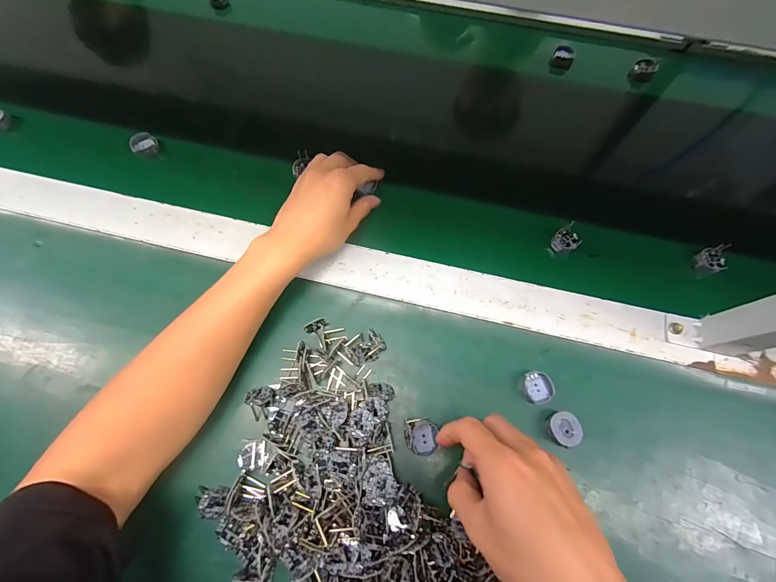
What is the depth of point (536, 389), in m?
0.323
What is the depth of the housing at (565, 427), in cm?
31.1
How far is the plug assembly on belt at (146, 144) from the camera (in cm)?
43.8
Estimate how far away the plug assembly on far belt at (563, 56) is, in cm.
49.3
